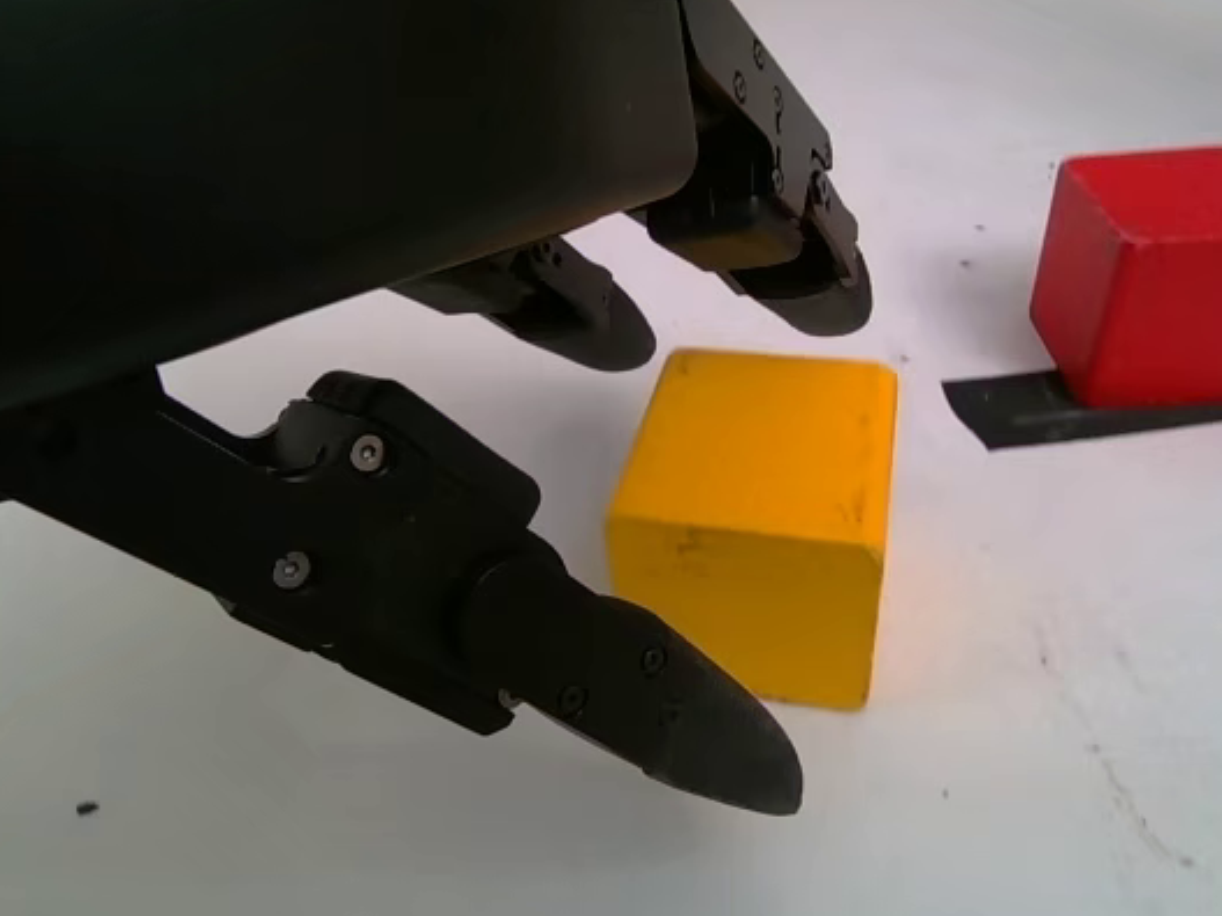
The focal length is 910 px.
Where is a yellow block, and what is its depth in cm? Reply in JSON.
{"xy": [754, 490], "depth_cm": 15.7}
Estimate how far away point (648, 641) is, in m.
0.103
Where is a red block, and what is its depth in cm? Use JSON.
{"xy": [1183, 258], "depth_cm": 20.9}
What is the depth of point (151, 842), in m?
0.169
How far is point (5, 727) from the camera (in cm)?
19.0
